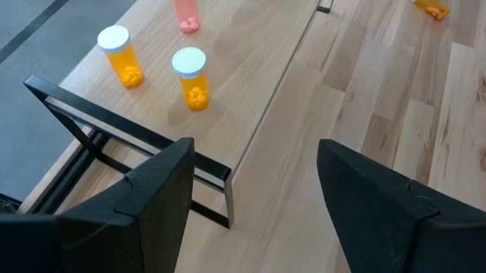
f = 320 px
Prompt: If the gripper was sweeping rightward in the camera view to line up with the orange bottle @ (114, 37) and stopped now, which describes its error, overshot or stopped short?
Response: Overshot

Prompt: Are both of these false from the camera's view: 'the white cap @ (188, 60) is right of the gripper' and 'the gripper is left of the white cap @ (188, 60)'?
Response: Yes

Prompt: To increase the gap between the orange bottle @ (114, 37) and the white cap @ (188, 60) by moving only the orange bottle @ (114, 37), do I sweep it left or right in the image?
Response: Left

